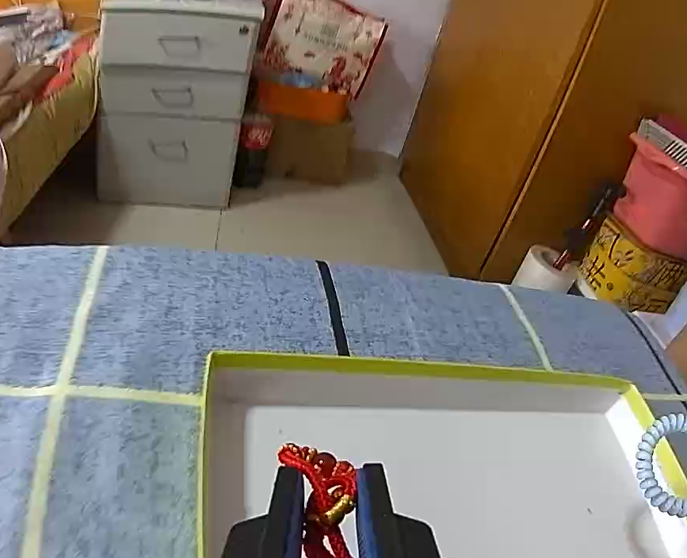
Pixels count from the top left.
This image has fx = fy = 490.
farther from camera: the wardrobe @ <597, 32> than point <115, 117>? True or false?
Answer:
false
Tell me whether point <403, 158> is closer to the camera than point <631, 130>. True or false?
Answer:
false
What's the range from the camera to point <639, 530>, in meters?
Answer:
approx. 0.225 meters
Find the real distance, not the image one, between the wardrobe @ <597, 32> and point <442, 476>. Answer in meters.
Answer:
approx. 0.964 meters
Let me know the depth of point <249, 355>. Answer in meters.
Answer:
approx. 0.221 meters
